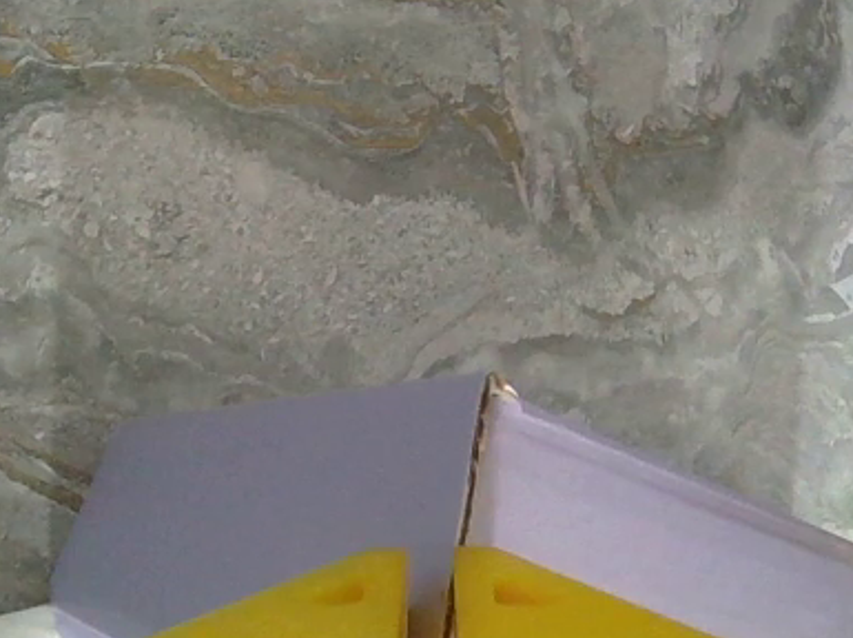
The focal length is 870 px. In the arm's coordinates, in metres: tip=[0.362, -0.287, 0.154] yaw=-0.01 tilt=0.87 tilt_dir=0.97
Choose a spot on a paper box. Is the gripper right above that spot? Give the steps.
Paper box: pixel (271, 486)
Going straight down, the gripper lands at: (260, 569)
Error right in the image ≈ 0.001 m
Error up in the image ≈ 0.013 m
Image right, in the arm's axes = (cos(yaw), sin(yaw)) = (cos(-0.01), sin(-0.01)) = (1.000, -0.010)
Image up, in the arm's axes = (-sin(yaw), cos(yaw)) = (0.010, 1.000)
Move = error right · image right + error up · image up = 0.001 · (1.000, -0.010) + 0.013 · (0.010, 1.000) = (0.001, 0.013) m
Goal = tip + move = (0.362, -0.287) + (0.001, 0.013) = (0.363, -0.274) m
Length of the move = √(0.001² + 0.013²) = 0.013 m
Lined up (within 0.02 m)? 0.013 < 0.02, so yes
